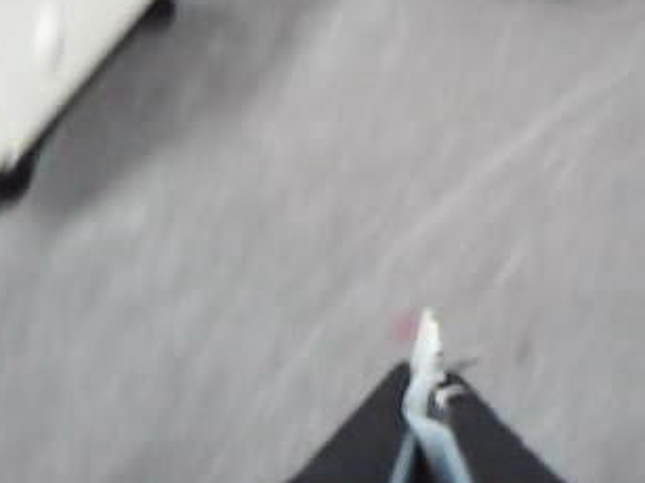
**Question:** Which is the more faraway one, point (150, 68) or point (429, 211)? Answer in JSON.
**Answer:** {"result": "point (150, 68)"}

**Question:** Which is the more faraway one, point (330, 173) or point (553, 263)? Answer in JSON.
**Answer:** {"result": "point (330, 173)"}

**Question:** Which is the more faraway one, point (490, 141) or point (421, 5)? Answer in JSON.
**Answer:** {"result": "point (421, 5)"}

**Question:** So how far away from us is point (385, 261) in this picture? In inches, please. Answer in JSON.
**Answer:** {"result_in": 12.7}

